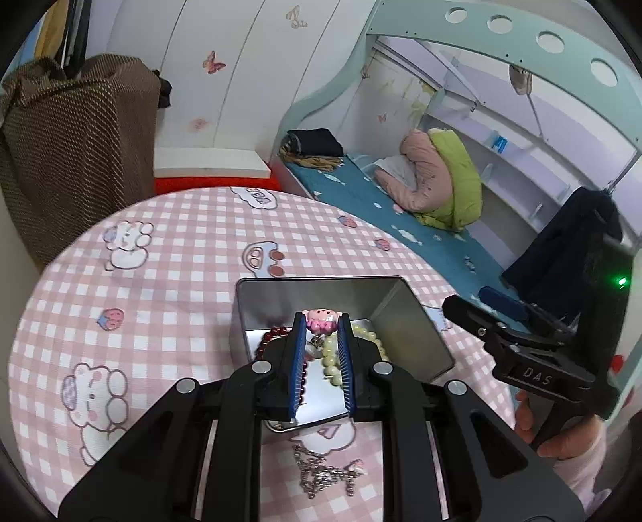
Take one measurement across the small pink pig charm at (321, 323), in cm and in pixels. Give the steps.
Actual size ≈ 1.4 cm
Edges: (321, 308), (321, 334)
Size in pixels = 334 − 308 = 26 px
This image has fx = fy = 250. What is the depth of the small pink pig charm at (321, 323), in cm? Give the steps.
Depth = focal length × actual size / size in pixels = 250 × 1.4 / 26 = 13.5 cm
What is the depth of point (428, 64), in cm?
127.6
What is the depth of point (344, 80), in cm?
122.1
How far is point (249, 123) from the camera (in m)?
1.218
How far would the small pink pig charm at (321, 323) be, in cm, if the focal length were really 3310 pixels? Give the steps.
Depth = focal length × actual size / size in pixels = 3310 × 1.4 / 26 = 178.2 cm
